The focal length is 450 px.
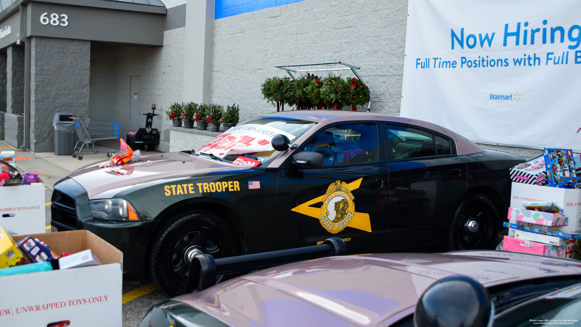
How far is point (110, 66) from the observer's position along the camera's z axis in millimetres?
17922

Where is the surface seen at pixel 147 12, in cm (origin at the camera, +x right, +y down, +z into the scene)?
(-447, -471, 1418)

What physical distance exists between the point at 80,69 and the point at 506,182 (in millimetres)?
12313

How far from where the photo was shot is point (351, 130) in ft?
14.3

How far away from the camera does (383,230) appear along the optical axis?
427 cm

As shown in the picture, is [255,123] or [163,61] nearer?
[255,123]

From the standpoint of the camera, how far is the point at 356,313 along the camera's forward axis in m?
1.40

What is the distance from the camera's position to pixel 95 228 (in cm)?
332

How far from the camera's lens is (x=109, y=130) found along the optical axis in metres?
13.5

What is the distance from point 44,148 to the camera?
13164 mm

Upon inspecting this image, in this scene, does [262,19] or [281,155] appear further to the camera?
[262,19]

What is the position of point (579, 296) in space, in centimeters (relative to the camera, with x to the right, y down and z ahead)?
(87, 40, 137)

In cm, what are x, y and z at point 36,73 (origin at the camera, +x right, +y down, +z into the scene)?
(-712, -252, 1270)

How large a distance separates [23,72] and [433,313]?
17.4m

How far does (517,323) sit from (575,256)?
10.9 feet

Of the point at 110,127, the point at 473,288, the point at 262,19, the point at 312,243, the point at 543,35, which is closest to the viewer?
the point at 473,288

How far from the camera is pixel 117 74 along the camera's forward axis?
1753 centimetres

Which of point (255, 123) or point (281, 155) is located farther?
point (255, 123)

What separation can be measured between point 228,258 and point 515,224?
3.04m

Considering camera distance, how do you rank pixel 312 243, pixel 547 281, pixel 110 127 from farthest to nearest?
pixel 110 127, pixel 312 243, pixel 547 281

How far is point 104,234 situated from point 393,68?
619 cm

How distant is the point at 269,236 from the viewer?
3.81 meters

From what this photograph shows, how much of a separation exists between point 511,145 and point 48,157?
37.0ft
